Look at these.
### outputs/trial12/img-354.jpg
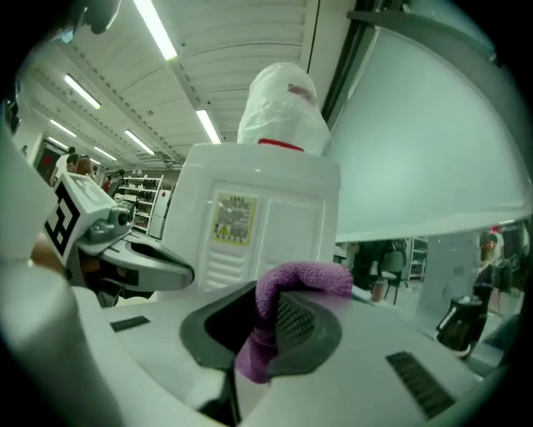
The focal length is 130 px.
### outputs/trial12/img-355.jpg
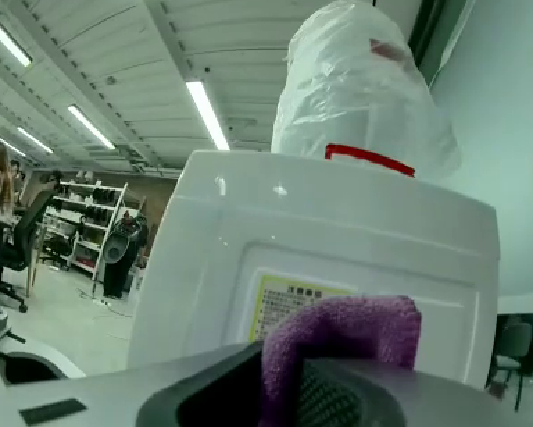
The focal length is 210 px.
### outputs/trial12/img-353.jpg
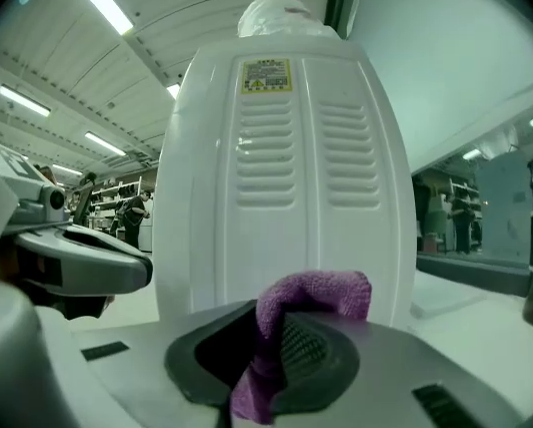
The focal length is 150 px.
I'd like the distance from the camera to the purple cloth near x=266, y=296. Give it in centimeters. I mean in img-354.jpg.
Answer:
8.1 cm.
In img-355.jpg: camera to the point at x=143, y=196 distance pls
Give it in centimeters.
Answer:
416.5 cm.
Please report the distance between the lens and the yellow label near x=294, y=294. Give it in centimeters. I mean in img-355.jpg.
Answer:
12.4 cm.
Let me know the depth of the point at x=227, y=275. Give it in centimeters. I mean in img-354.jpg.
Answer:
16.4 cm.
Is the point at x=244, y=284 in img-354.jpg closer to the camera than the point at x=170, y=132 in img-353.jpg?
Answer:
Yes.
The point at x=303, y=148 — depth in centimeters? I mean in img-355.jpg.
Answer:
24.8 cm.
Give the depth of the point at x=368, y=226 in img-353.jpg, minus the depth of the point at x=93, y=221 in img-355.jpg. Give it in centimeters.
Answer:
-346.3 cm.
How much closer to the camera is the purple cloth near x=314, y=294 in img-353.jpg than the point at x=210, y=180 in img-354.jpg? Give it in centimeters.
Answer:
10.8 cm.
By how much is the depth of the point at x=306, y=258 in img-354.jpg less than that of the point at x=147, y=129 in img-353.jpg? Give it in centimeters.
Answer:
249.2 cm.
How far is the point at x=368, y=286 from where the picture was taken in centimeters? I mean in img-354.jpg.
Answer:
106.1 cm.
